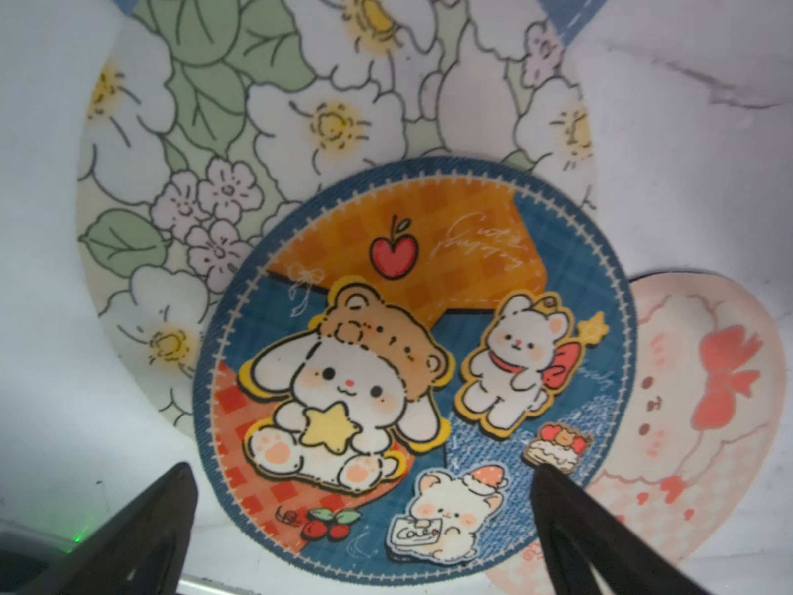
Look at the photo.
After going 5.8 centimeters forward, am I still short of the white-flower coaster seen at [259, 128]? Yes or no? no
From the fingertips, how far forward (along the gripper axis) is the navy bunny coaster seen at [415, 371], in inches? 1.5
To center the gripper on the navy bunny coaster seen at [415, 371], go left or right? right
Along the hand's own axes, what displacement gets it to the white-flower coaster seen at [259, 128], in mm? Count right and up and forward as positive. (-33, 84, 46)
